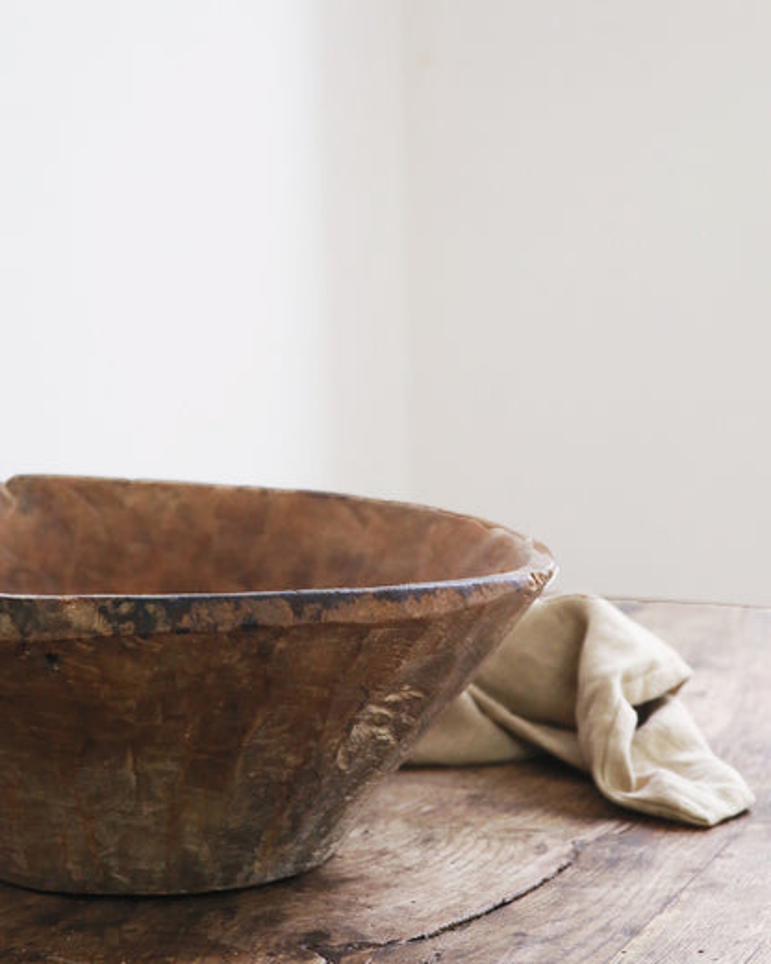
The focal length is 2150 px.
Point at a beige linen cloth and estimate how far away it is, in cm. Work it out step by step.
Location: (592, 714)
Endpoints: (480, 670), (751, 792)
Apparent size = sqrt((751 - 480)^2 + (792 - 670)^2) = 297 px
Physical size ≈ 21.0 cm
Distance from the camera = focal length * physical size / apparent size = 2150 * 21.0 / 297 = 152.0 cm
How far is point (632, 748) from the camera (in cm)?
148.2
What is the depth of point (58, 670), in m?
1.145
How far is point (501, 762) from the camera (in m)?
1.533
